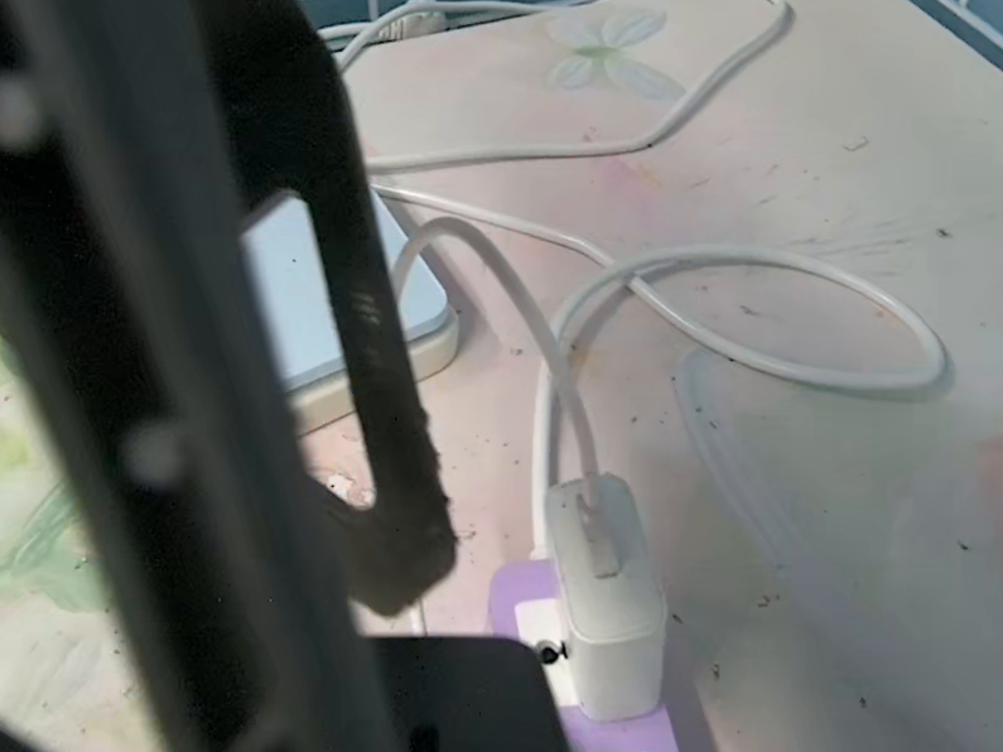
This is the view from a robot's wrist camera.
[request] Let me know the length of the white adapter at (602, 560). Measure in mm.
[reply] Looks like 63 millimetres.
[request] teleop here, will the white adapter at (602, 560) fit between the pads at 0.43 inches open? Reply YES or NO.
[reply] NO.
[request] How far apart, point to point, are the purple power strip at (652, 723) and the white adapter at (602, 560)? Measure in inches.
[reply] ~2.6 inches
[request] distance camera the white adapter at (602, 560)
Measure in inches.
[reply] 9.1 inches, roughly.
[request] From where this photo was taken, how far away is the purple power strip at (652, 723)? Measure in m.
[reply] The camera is 0.262 metres from the purple power strip at (652, 723).
